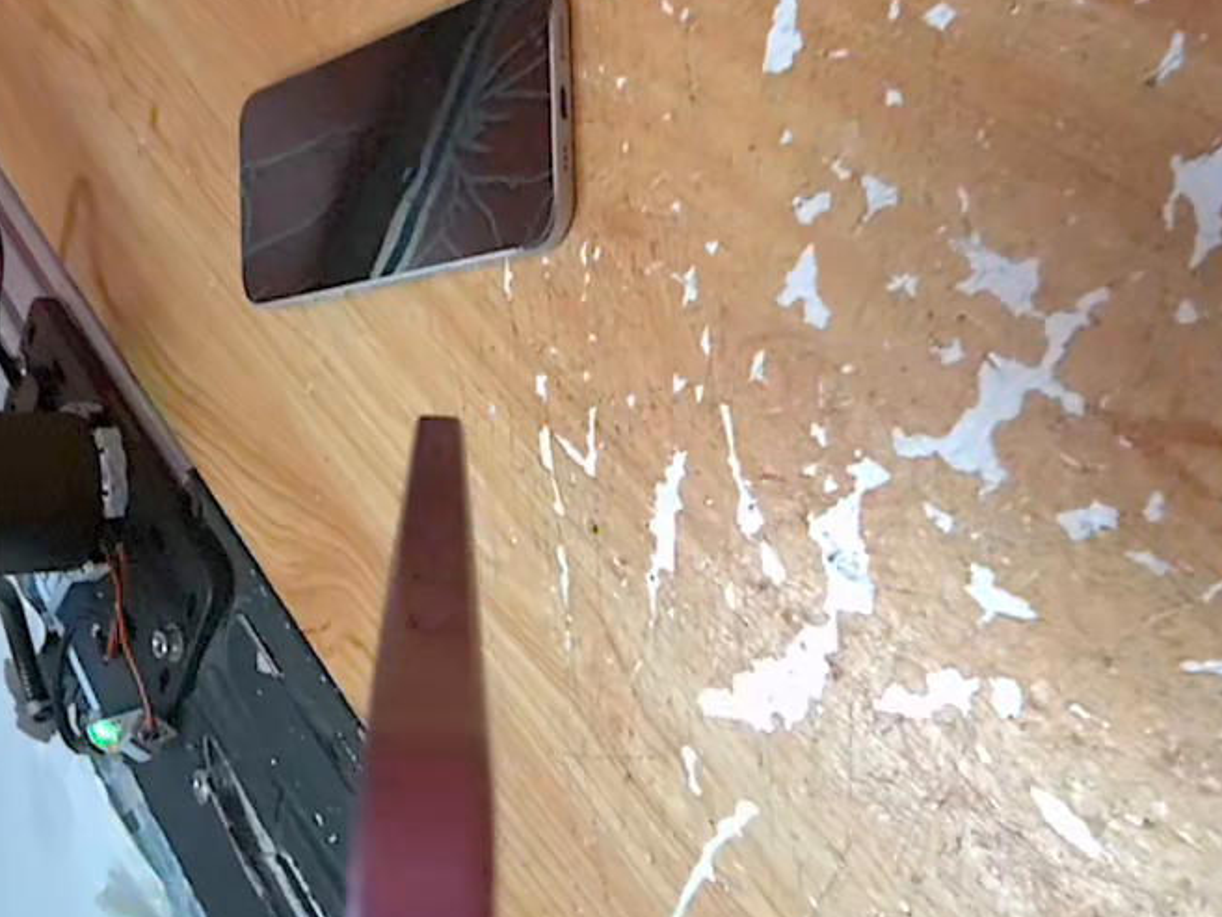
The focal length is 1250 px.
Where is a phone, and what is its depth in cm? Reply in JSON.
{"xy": [410, 159], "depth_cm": 37.3}
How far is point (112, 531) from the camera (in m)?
0.50
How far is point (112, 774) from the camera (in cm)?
52.1
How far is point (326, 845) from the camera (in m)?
0.41
